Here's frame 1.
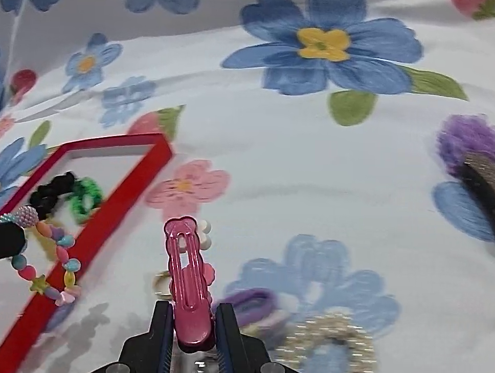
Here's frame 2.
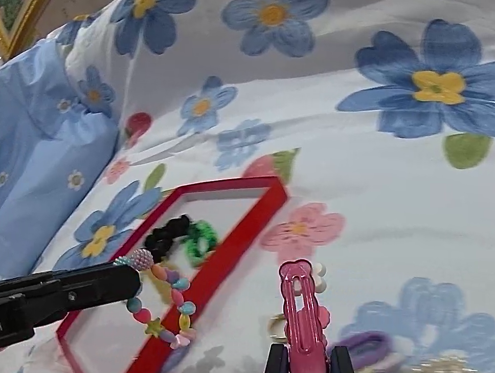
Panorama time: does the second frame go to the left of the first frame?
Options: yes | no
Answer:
yes
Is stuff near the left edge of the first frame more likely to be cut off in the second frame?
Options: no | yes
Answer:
no
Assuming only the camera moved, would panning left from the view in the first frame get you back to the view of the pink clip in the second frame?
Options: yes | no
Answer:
yes
